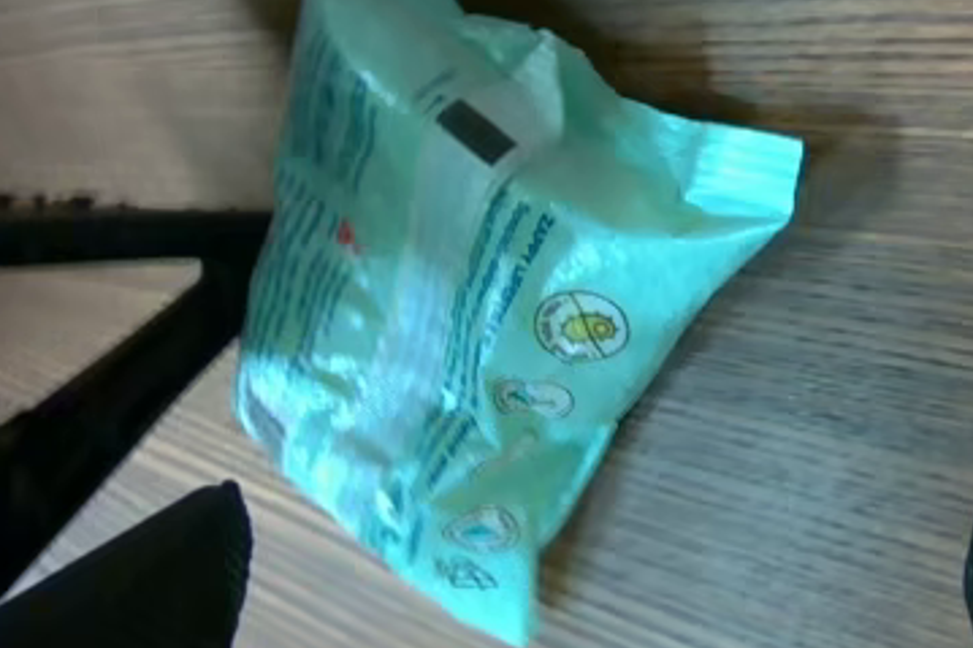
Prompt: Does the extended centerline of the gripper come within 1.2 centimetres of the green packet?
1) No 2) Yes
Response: 1)

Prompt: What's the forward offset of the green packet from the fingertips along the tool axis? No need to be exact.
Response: 3 centimetres

